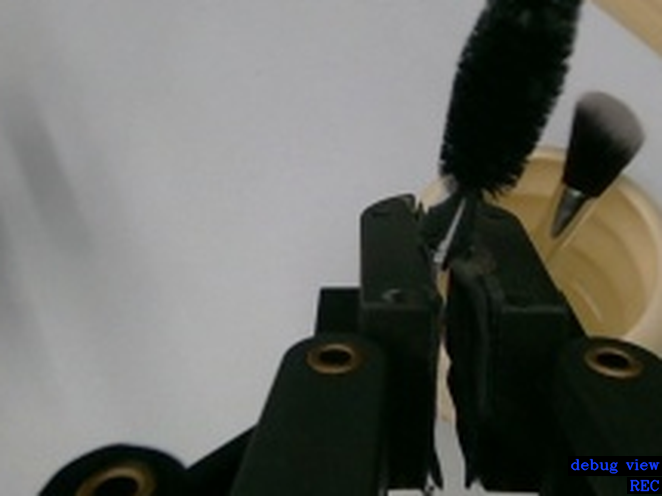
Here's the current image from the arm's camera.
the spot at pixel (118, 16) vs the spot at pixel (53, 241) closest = The spot at pixel (53, 241)
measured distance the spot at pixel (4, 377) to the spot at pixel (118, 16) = 25 cm
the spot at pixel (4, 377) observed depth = 35 cm
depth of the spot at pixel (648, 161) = 35 cm
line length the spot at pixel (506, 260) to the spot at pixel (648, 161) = 31 cm
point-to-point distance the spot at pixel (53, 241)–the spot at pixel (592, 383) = 37 cm
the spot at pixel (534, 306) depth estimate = 7 cm
